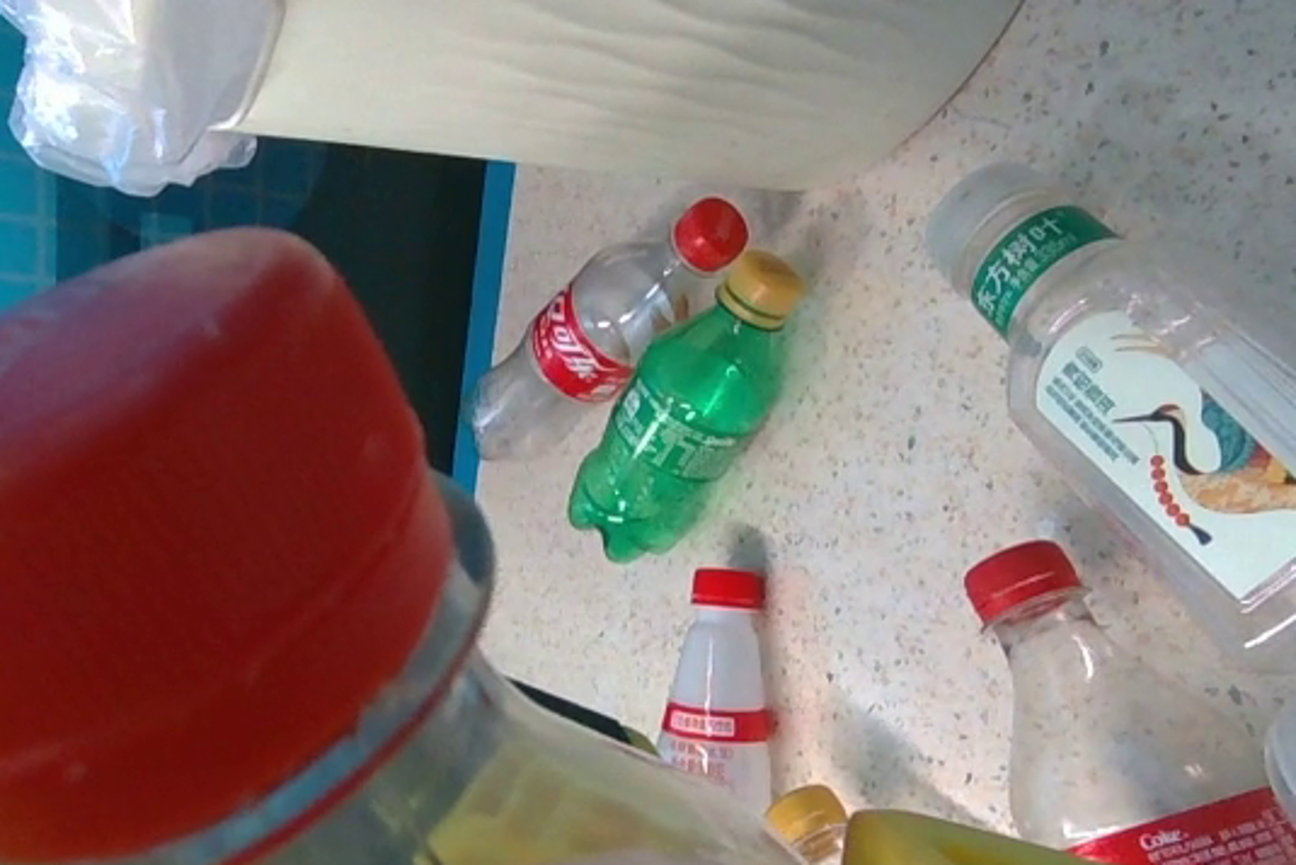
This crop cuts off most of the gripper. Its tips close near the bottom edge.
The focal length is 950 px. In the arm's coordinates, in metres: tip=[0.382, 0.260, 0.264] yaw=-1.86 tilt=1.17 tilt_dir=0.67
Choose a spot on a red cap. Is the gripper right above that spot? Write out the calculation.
Red cap: at (112, 543)
Spot straight below the gripper: right of the picture
Offset right in the picture ≈ 0.032 m (measured parallel to the ground, though from here the point appears left of the landing spot)
Offset up in the picture ≈ 0.028 m
Picture right, in the arm's axes = (cos(yaw), sin(yaw)) = (cos(-1.86), sin(-1.86)) = (-0.285, -0.958)
Picture up, in the arm's axes = (-sin(yaw), cos(yaw)) = (0.958, -0.285)
Move = offset right × picture right + offset up × picture up = 0.032 × (-0.285, -0.958) + 0.028 × (0.958, -0.285) = (0.018, -0.039) m
Goal = tip + move = (0.382, 0.260) + (0.018, -0.039) = (0.400, 0.221) m
Length of the move = √(0.018² + (-0.039)²) = 0.043 m
Lined up (within 0.02 m)? 0.043 ≥ 0.02, so no
